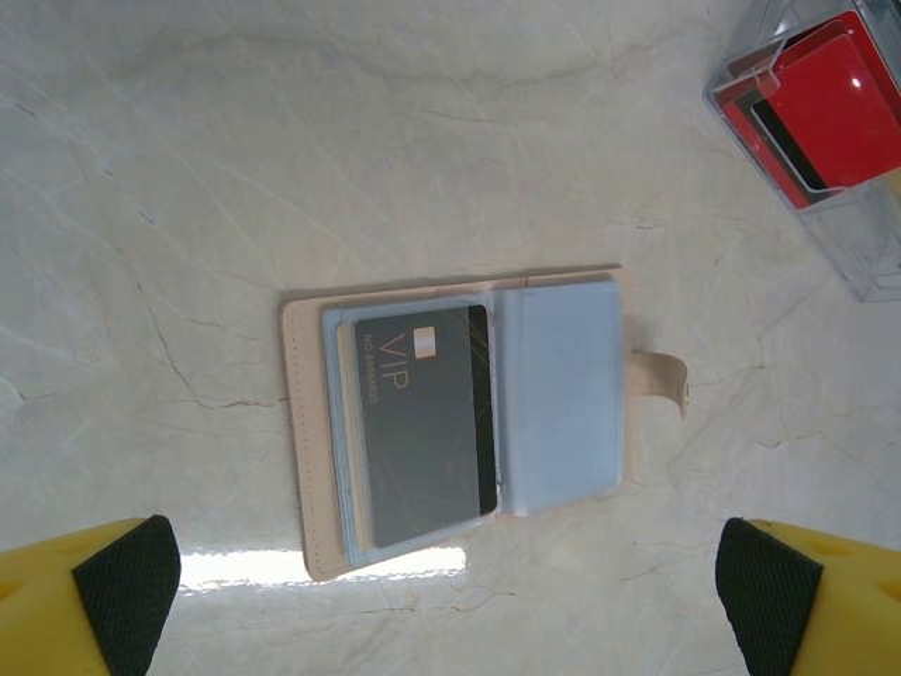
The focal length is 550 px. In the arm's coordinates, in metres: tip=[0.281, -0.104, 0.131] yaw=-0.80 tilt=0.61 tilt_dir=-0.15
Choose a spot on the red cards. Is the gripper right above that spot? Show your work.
Red cards: pixel (838, 106)
Going straight down, the gripper lands at: (283, 414)
Error right in the image ≈ 0.245 m
Error up in the image ≈ 0.125 m
Image right, in the arm's axes = (cos(yaw), sin(yaw)) = (cos(-0.80), sin(-0.80)) = (0.697, -0.717)
Image up, in the arm's axes = (-sin(yaw), cos(yaw)) = (0.717, 0.697)
Move = error right × image right + error up × image up = 0.245 × (0.697, -0.717) + 0.125 × (0.717, 0.697) = (0.260, -0.089) m
Goal = tip + move = (0.281, -0.104) + (0.260, -0.089) = (0.541, -0.193) m
Distance to move = √(0.260² + (-0.089)²) = 0.275 m
Lined up (within 0.02 m)? 0.275 ≥ 0.02, so no
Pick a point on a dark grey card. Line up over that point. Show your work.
Dark grey card: pixel (423, 423)
Going straight down, the gripper lands at: (283, 414)
Error right in the image ≈ 0.049 m
Error up in the image ≈ -0.007 m
Image right, in the arm's axes = (cos(yaw), sin(yaw)) = (cos(-0.80), sin(-0.80)) = (0.697, -0.717)
Image up, in the arm's axes = (-sin(yaw), cos(yaw)) = (0.717, 0.697)
Move = error right × image right + error up × image up = 0.049 × (0.697, -0.717) + (-0.007) × (0.717, 0.697) = (0.029, -0.040) m
Goal = tip + move = (0.281, -0.104) + (0.029, -0.040) = (0.310, -0.144) m
Distance to move = √(0.029² + (-0.040)²) = 0.049 m
Lined up before moving (within 0.02 m)? 0.049 ≥ 0.02, so no
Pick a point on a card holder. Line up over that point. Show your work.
Card holder: pixel (563, 395)
Going straight down, the gripper lands at: (283, 414)
Error right in the image ≈ 0.117 m
Error up in the image ≈ -0.003 m
Image right, in the arm's axes = (cos(yaw), sin(yaw)) = (cos(-0.80), sin(-0.80)) = (0.697, -0.717)
Image up, in the arm's axes = (-sin(yaw), cos(yaw)) = (0.717, 0.697)
Move = error right × image right + error up × image up = 0.117 × (0.697, -0.717) + (-0.003) × (0.717, 0.697) = (0.079, -0.086) m
Goal = tip + move = (0.281, -0.104) + (0.079, -0.086) = (0.360, -0.190) m
Distance to move = √(0.079² + (-0.086)²) = 0.117 m
Lined up before moving (within 0.02 m)? 0.117 ≥ 0.02, so no
